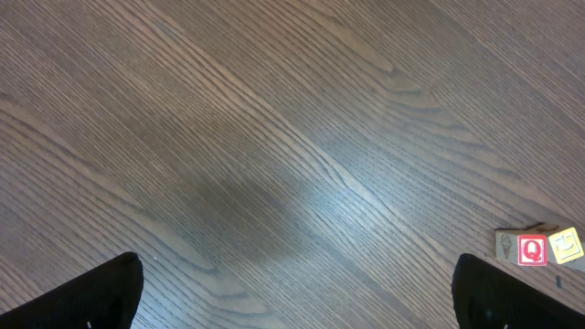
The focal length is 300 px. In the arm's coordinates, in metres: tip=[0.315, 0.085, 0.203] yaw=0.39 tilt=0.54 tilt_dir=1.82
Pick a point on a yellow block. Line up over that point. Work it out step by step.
Yellow block: pixel (563, 240)
Where the gripper would land: (274, 214)
Error right in the image ≈ 0.288 m
Error up in the image ≈ -0.021 m
Image right, in the arm's axes = (cos(yaw), sin(yaw)) = (cos(0.39), sin(0.39)) = (0.925, 0.380)
Image up, in the arm's axes = (-sin(yaw), cos(yaw)) = (-0.380, 0.925)
Move = error right × image right + error up × image up = 0.288 × (0.925, 0.380) + (-0.021) × (-0.380, 0.925) = (0.274, 0.090) m
Goal = tip + move = (0.315, 0.085) + (0.274, 0.090) = (0.589, 0.175) m
Length of the move = √(0.274² + 0.090²) = 0.288 m
Lined up to begin with (within 0.02 m)? 0.288 ≥ 0.02, so no
